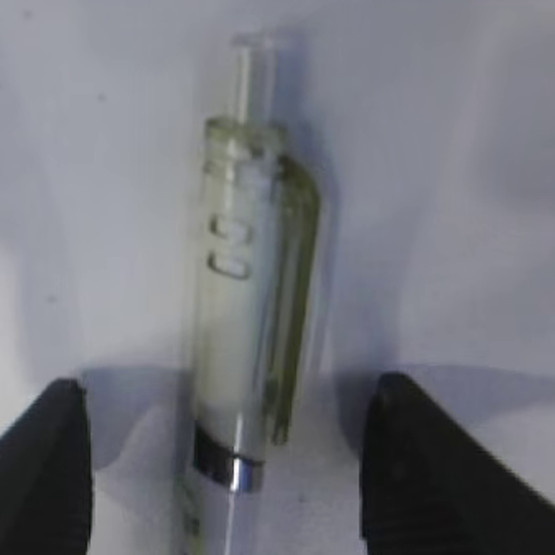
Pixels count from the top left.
> The gripper should point straight at the pen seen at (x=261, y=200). How far must it move in each in-plane direction (centimetres)? Just the number. Use signs: + is left and down.
-0.5, -3.4
